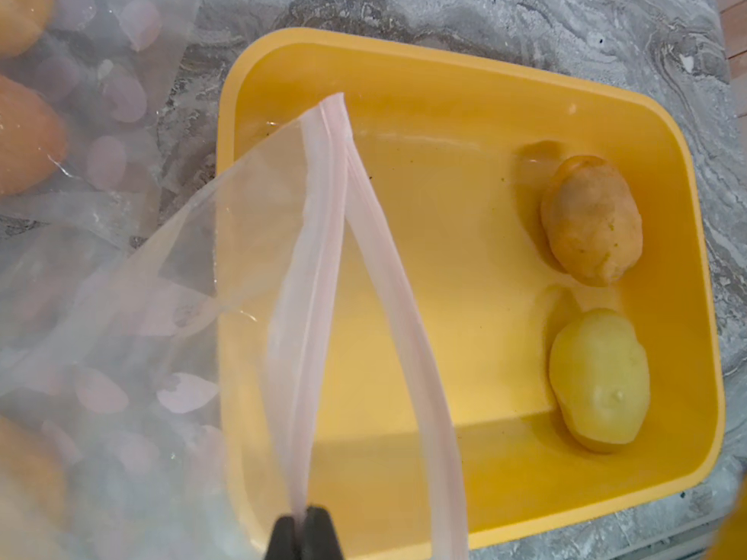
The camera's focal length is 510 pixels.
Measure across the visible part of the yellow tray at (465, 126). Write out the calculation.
Real span ≈ 32.4 cm
Edges: (375, 39), (678, 491)
Span in the image = √((678 - 375)² + (491 - 39)²) = 544 px
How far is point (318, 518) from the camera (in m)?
0.09
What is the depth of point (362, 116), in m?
0.34
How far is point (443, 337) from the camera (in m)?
0.35
